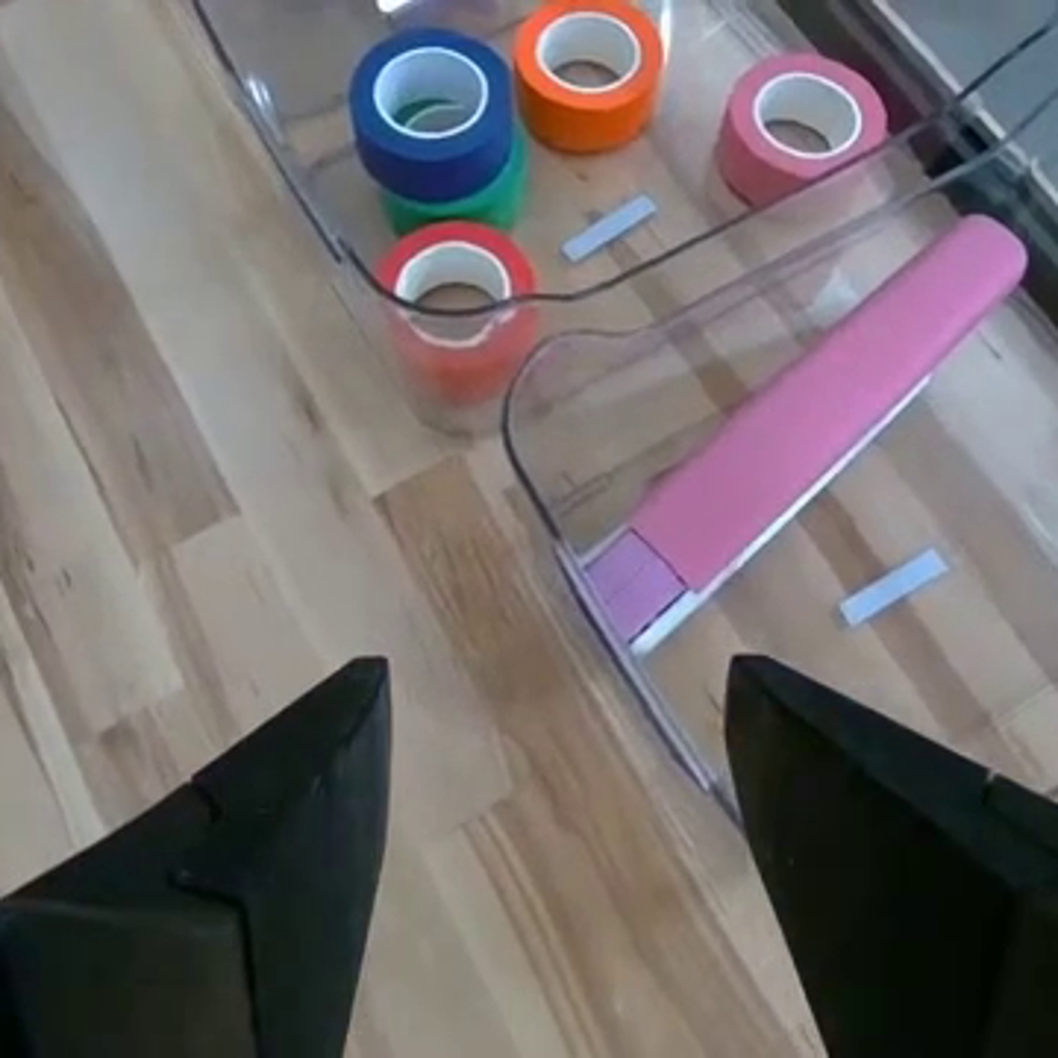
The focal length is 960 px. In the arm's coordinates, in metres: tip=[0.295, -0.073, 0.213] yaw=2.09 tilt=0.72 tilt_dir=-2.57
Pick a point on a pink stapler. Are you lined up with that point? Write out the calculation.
Pink stapler: at (818, 398)
Spot straight below the gripper: (538, 826)
Offset right in the picture ~ 0.087 m
Offset up in the picture ~ 0.121 m
Picture right, in the arm's axes = (cos(yaw), sin(yaw)) = (cos(2.09), sin(2.09)) = (-0.496, 0.868)
Picture up, in the arm's axes = (-sin(yaw), cos(yaw)) = (-0.868, -0.496)
Move = offset right * picture right + offset up * picture up = 0.087 * (-0.496, 0.868) + 0.121 * (-0.868, -0.496) = (-0.148, 0.015) m
New position = tip + move = (0.295, -0.073) + (-0.148, 0.015) = (0.147, -0.058) m
Distance to move = sqrt((-0.148)**2 + 0.015**2) = 0.149 m
Lined up (within 0.02 m)? 0.149 >= 0.02, so no
